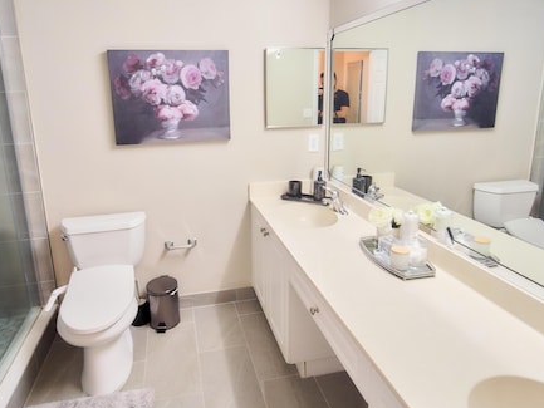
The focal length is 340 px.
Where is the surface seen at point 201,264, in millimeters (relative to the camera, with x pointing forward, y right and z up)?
(2480, -509, -417)

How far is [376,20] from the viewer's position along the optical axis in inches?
71.1

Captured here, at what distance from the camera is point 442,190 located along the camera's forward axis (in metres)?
1.60

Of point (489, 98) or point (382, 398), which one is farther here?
point (489, 98)

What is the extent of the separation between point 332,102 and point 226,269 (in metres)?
1.40

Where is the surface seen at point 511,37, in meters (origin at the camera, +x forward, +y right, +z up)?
(1.18, 0.82, 0.58)

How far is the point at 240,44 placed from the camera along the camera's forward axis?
2077mm

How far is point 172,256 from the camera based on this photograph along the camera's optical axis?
241cm

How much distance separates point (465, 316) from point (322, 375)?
1048 mm

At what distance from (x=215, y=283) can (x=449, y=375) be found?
1.84m

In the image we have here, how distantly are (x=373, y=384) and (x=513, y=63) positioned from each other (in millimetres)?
1147

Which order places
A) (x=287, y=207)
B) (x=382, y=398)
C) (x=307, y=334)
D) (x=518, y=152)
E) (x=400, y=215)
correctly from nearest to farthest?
(x=382, y=398), (x=518, y=152), (x=400, y=215), (x=307, y=334), (x=287, y=207)

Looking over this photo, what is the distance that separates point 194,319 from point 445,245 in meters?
1.68

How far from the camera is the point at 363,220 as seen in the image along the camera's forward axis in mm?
1983

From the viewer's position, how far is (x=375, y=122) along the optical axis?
205 centimetres

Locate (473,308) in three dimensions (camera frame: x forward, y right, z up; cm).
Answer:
(122, 66, -34)

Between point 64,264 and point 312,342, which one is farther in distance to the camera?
point 64,264

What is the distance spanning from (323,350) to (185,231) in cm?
114

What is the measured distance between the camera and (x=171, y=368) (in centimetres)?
201

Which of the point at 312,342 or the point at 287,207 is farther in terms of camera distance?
the point at 287,207

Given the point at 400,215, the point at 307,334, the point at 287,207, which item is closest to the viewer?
the point at 400,215

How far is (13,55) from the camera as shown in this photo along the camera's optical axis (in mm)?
1796

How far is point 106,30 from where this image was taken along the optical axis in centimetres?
186
